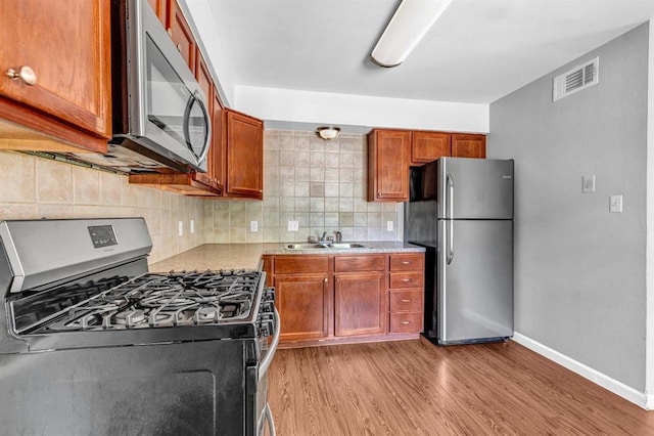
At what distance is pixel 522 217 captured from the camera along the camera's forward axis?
9.63 ft

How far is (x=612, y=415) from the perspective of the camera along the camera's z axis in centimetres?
189

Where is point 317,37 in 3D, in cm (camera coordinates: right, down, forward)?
(-7, -122, 216)

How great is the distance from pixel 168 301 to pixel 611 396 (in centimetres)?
274

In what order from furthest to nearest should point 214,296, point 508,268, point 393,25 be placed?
point 508,268 → point 393,25 → point 214,296

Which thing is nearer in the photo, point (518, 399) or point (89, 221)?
point (89, 221)

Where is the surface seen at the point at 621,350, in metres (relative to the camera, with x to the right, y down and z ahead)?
(1.92, 0.86, 2.08)

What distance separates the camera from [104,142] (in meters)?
0.80

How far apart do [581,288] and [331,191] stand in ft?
7.49

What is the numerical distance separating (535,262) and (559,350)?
709mm

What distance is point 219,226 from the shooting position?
3.26 metres

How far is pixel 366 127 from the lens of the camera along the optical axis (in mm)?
3203

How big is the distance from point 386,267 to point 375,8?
6.60 ft

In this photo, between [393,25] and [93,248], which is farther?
[393,25]

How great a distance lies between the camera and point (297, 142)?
3.39 meters

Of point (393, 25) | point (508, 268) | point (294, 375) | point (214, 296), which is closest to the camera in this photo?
point (214, 296)

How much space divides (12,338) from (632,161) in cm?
303

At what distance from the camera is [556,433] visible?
173 centimetres

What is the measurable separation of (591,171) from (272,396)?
270 cm

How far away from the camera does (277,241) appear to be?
133 inches

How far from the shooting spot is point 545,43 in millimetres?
2232

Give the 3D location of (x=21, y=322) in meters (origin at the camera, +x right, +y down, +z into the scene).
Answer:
(-0.73, 0.25, 0.76)
